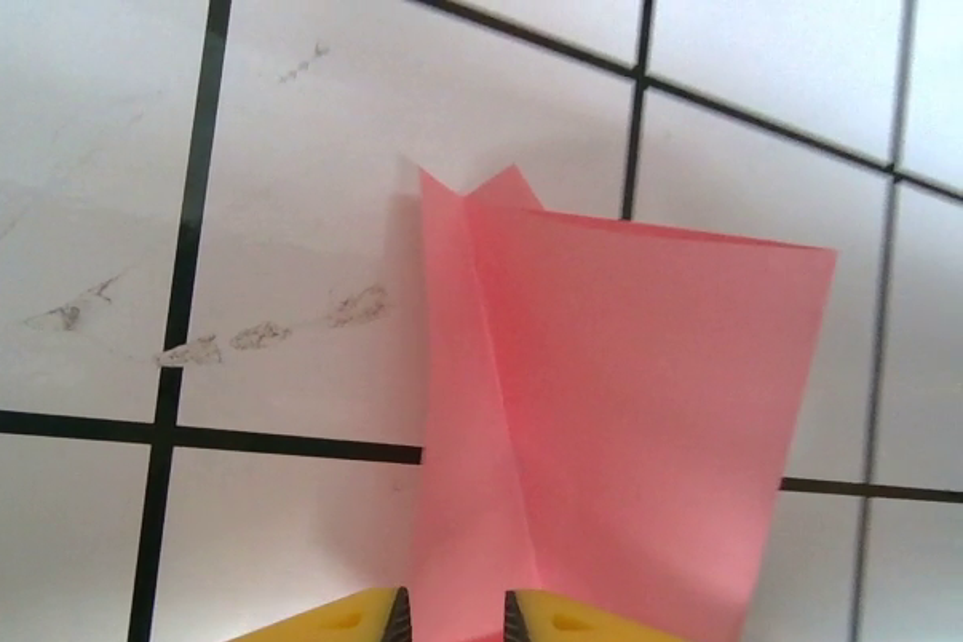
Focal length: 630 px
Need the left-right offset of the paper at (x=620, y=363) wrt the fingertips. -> Should be 0.040 m right.
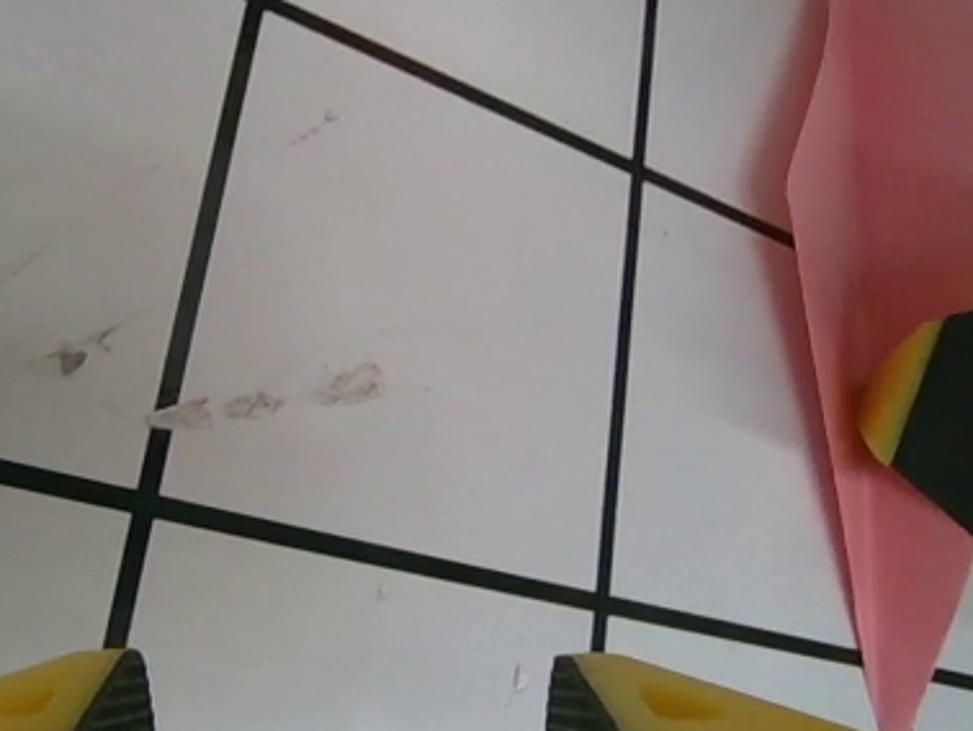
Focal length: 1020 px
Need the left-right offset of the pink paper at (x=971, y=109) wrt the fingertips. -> Should be 0.168 m right.
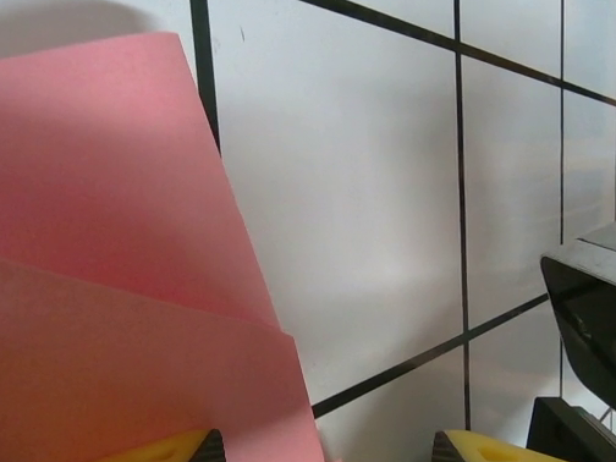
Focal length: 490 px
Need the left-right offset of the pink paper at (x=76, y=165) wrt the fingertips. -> Should be 0.040 m left.
